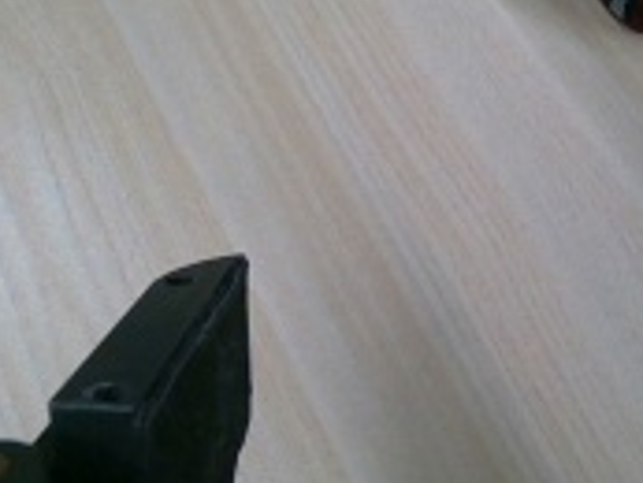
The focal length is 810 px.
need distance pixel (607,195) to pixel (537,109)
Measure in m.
0.025 metres
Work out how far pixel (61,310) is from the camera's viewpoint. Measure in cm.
18.1 centimetres
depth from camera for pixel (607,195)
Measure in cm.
17.3 centimetres
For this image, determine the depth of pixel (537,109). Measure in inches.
7.1 inches
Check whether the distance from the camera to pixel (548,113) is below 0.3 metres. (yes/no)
yes
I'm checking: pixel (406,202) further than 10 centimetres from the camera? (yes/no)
yes
